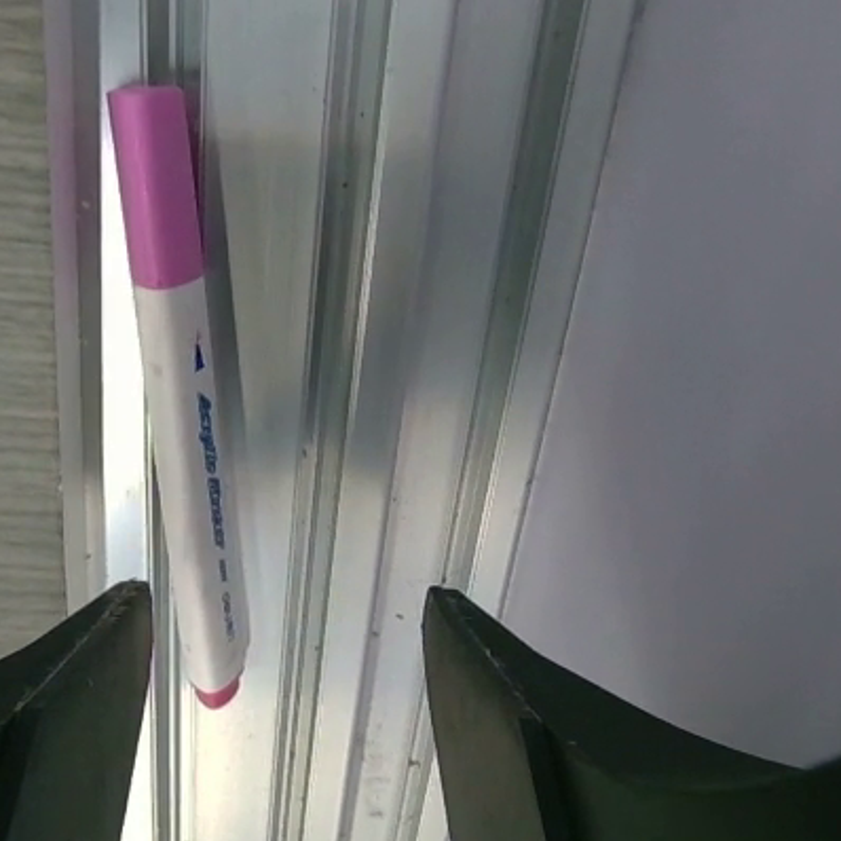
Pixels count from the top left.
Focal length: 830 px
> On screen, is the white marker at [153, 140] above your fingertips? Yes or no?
yes
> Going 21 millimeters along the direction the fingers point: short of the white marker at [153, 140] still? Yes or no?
yes
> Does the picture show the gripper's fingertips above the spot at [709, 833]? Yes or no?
yes
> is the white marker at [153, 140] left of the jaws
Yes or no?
yes
